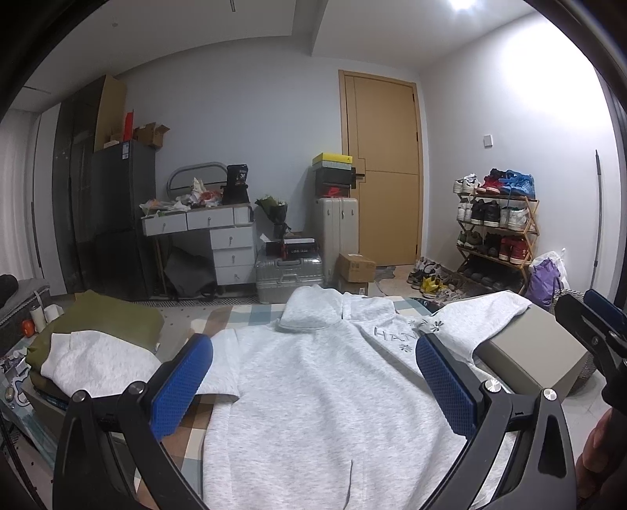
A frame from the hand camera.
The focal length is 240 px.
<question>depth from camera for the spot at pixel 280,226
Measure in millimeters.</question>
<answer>2168 mm</answer>
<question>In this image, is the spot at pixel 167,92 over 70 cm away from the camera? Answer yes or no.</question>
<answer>yes</answer>
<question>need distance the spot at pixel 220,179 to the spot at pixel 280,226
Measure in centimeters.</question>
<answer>75.6 cm</answer>
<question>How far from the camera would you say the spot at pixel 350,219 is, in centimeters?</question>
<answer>191.0 cm</answer>
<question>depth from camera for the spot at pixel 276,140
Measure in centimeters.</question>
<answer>211.6 cm</answer>
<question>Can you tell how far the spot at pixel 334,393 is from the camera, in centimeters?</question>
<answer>36.9 cm</answer>
